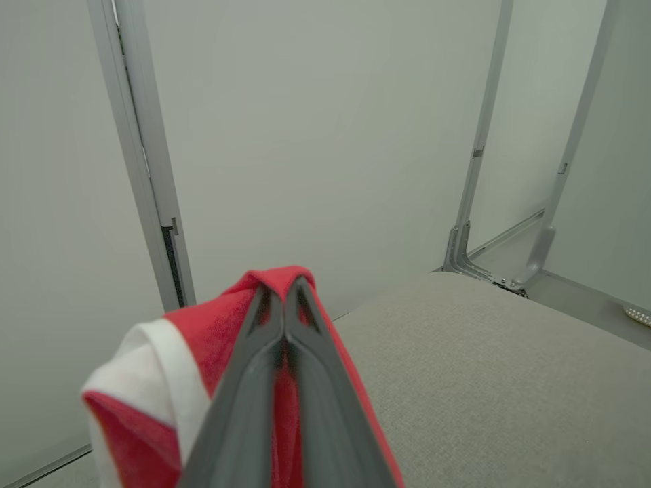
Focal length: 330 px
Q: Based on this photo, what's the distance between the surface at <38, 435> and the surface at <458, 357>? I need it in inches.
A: ~28.0 inches
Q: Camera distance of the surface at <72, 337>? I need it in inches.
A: ~19.9 inches
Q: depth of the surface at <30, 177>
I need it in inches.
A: ~16.3 inches
